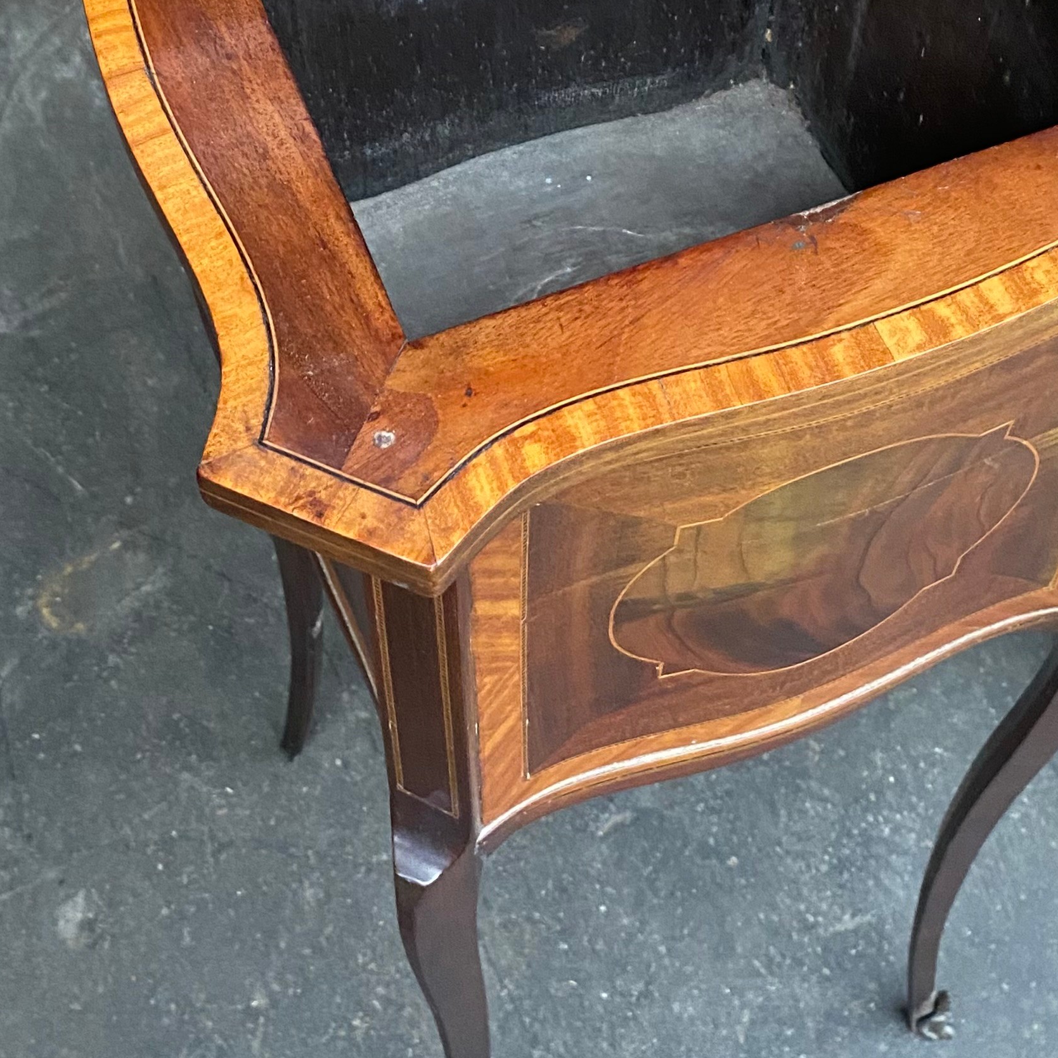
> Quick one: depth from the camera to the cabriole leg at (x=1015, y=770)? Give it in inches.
Roughly 47.5 in.
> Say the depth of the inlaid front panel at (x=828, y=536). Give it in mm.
Roughly 993 mm.
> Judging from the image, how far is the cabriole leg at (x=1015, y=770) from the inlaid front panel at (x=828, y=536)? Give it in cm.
Roughly 26.3 cm.
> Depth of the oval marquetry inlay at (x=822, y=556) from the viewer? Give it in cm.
Roughly 100.5 cm.
